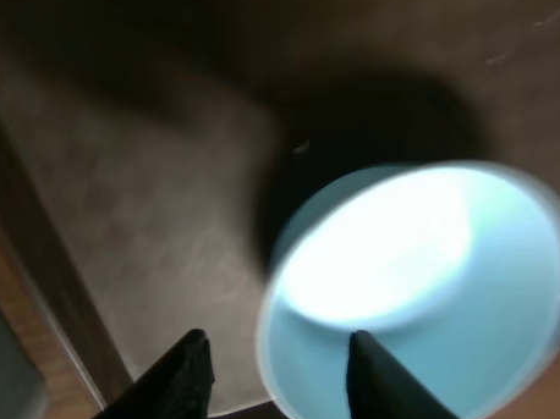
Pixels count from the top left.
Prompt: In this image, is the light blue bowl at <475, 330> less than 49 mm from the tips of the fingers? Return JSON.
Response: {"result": false}

